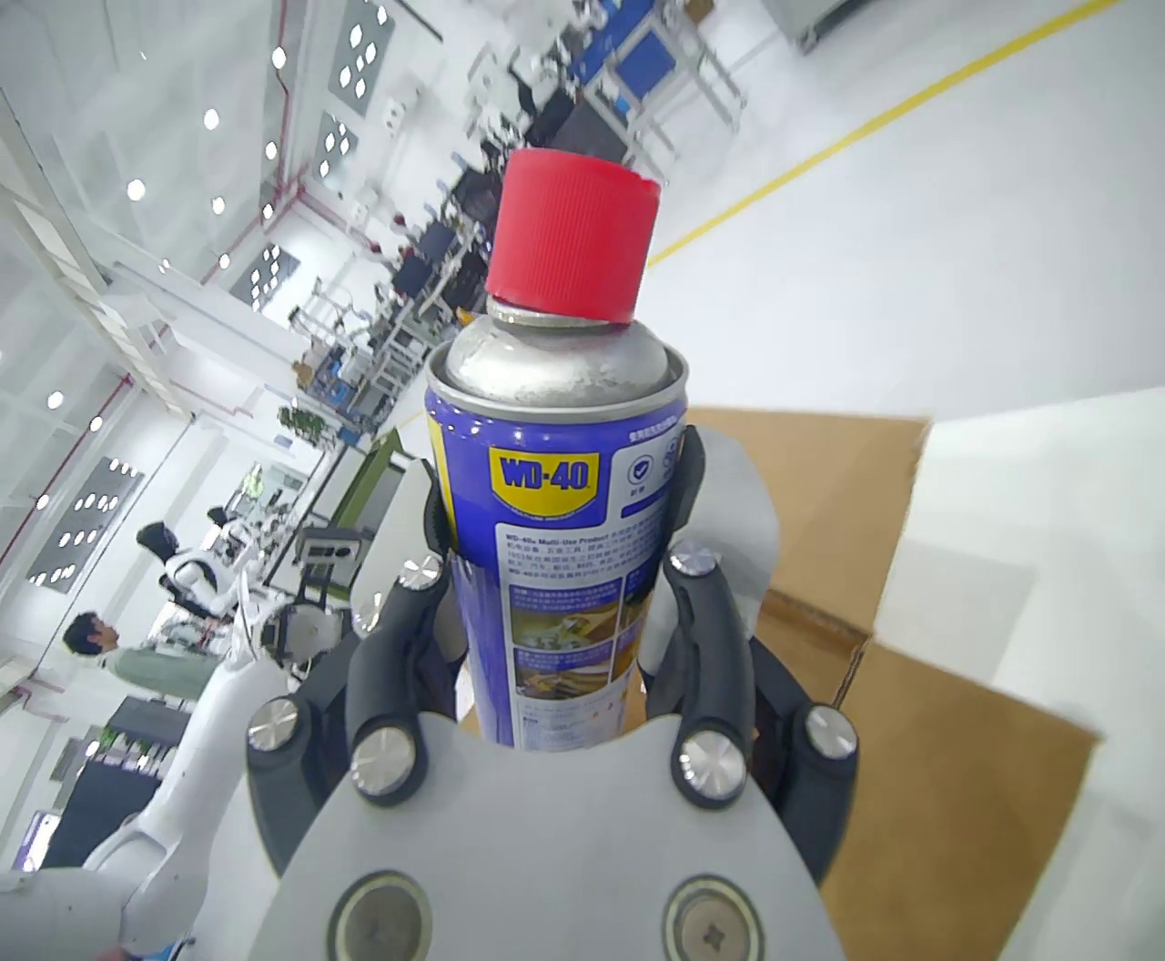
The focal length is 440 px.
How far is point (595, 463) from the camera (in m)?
0.083
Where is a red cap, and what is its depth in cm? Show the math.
Pixel: (572, 238)
Edge pixels: (559, 313), (587, 157)
Apparent size = sqrt((587 - 559)**2 + (313 - 157)**2) = 158 px
True size ~ 2.7 cm
Depth = focal length * true size / apparent size = 440 * 2.7 / 158 = 7.5 cm
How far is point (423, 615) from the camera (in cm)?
8.0
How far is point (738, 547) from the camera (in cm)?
8.5
